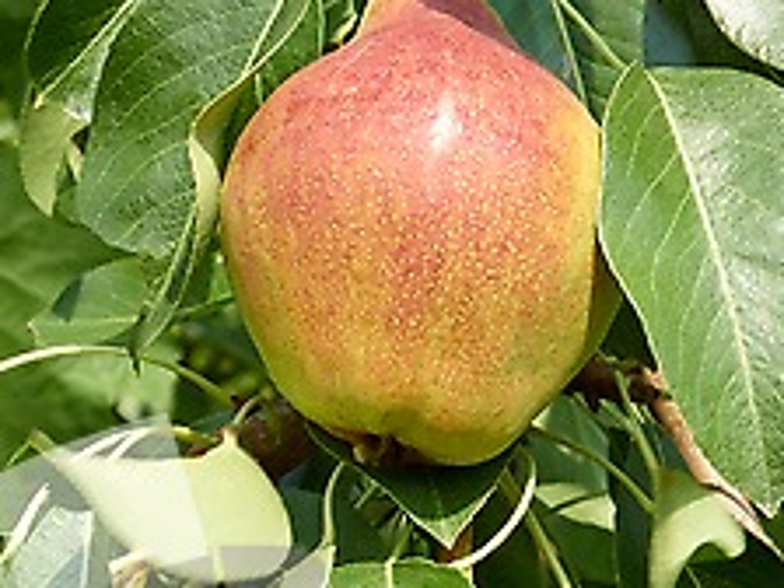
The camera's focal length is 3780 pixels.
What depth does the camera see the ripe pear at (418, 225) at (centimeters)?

~67.4 centimeters

